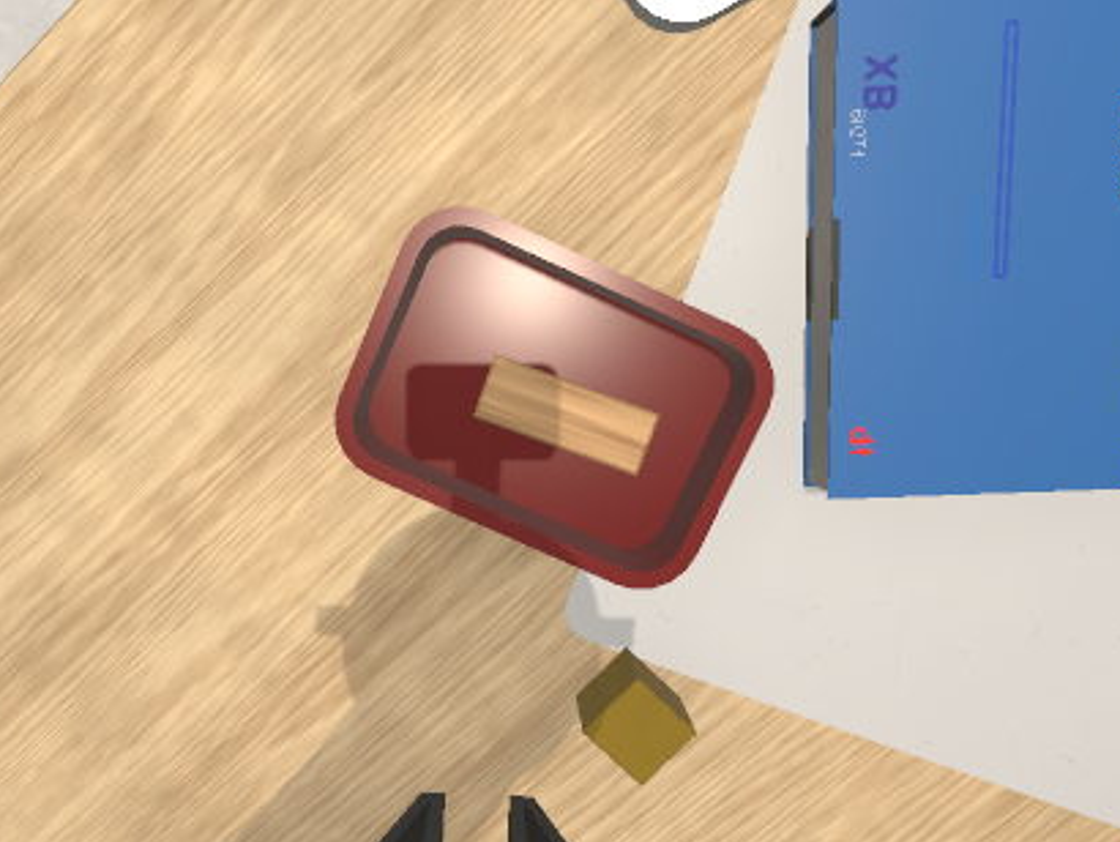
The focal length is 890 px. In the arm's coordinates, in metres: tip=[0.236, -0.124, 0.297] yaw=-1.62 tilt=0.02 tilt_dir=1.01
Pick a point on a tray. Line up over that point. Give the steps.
Tray: at (566, 343)
Spot straight below the gripper: (497, 514)
Gap right in the picture: about 0.023 m
Gap up in the picture: about 0.066 m
Picture right, in the arm's axes = (cos(yaw), sin(yaw)) = (cos(-1.62), sin(-1.62)) = (-0.049, -0.999)
Picture up, in the arm's axes = (-sin(yaw), cos(yaw)) = (0.999, -0.049)
Move = gap right * picture right + gap up * picture up = 0.023 * (-0.049, -0.999) + 0.066 * (0.999, -0.049) = (0.065, -0.026) m
Goal = tip + move = (0.236, -0.124) + (0.065, -0.026) = (0.301, -0.150) m
Distance to move = sqrt(0.065^2 + (-0.026)^2) = 0.070 m
Lined up already (within 0.02 m)? 0.070 >= 0.02, so no
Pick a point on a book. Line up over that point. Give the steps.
Book: at (1003, 241)
Spot straight below the gripper: (497, 514)
Gap right in the picture: about 0.164 m
Gap up in the picture: about 0.105 m
Picture right, in the arm's axes = (cos(yaw), sin(yaw)) = (cos(-1.62), sin(-1.62)) = (-0.049, -0.999)
Picture up, in the arm's axes = (-sin(yaw), cos(yaw)) = (0.999, -0.049)
Move = gap right * picture right + gap up * picture up = 0.164 * (-0.049, -0.999) + 0.105 * (0.999, -0.049) = (0.097, -0.169) m
Goal = tip + move = (0.236, -0.124) + (0.097, -0.169) = (0.333, -0.293) m
Distance to move = sqrt(0.097^2 + (-0.169)^2) = 0.195 m
Lined up already (within 0.02 m)? 0.195 >= 0.02, so no
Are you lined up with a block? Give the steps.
Block: at (566, 414)
Spot straight below the gripper: (497, 514)
Gap right in the picture: about 0.023 m
Gap up in the picture: about 0.041 m
Picture right, in the arm's axes = (cos(yaw), sin(yaw)) = (cos(-1.62), sin(-1.62)) = (-0.049, -0.999)
Picture up, in the arm's axes = (-sin(yaw), cos(yaw)) = (0.999, -0.049)
Move = gap right * picture right + gap up * picture up = 0.023 * (-0.049, -0.999) + 0.041 * (0.999, -0.049) = (0.040, -0.025) m
Goal = tip + move = (0.236, -0.124) + (0.040, -0.025) = (0.276, -0.149) m
Distance to move = sqrt(0.040^2 + (-0.025)^2) = 0.047 m
Lined up (within 0.02 m)? 0.047 >= 0.02, so no
